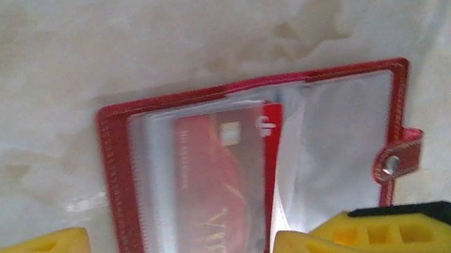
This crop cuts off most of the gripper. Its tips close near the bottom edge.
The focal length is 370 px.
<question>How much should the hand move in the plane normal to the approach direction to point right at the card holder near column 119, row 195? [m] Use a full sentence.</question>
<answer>The alignment correction needed for the card holder near column 119, row 195 in the gripper's own frame is 0.028 m to the left and 0.034 m down.</answer>
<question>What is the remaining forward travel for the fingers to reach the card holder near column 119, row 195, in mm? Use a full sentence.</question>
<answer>Along where the gripper points, the separation between its tips and the card holder near column 119, row 195 is 64 mm.</answer>
